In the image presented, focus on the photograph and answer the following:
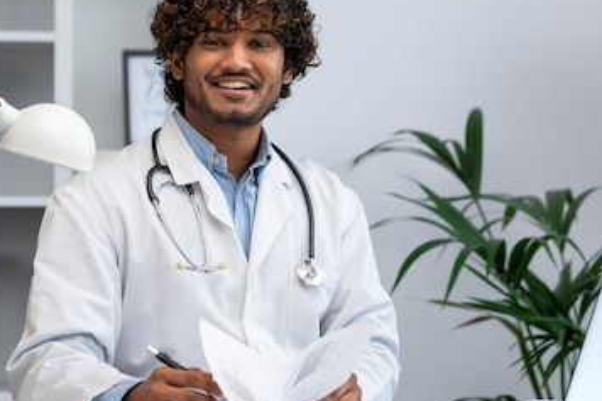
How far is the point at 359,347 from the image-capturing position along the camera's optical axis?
6.19 ft

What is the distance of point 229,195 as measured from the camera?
8.19ft

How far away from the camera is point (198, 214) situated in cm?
238

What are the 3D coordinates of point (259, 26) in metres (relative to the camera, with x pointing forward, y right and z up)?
(2.45, -0.07, 0.28)

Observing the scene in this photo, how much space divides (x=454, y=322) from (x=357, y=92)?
1.99 feet

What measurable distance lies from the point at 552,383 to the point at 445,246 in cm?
46

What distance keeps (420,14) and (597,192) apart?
629 millimetres

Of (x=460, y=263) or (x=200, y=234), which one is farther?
(x=460, y=263)

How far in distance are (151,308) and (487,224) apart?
131cm

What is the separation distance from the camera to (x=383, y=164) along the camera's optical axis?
12.3ft

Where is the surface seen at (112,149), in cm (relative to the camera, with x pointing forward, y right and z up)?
(372, -45, 12)

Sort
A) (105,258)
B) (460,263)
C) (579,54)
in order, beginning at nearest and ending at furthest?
(105,258) < (460,263) < (579,54)

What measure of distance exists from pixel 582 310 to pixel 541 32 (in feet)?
2.53

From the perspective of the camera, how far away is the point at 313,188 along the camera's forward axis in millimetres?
2538

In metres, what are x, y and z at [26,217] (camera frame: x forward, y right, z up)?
(3.74, -0.66, -0.04)

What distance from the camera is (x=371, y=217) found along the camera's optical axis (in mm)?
3747

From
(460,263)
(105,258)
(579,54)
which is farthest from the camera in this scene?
(579,54)

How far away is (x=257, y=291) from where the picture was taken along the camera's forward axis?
2374 mm

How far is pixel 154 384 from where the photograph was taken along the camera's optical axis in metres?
1.97

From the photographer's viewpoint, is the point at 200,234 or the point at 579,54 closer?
the point at 200,234

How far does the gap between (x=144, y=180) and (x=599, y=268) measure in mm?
1312

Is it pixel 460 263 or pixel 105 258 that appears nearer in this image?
pixel 105 258

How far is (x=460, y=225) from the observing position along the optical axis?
11.0ft
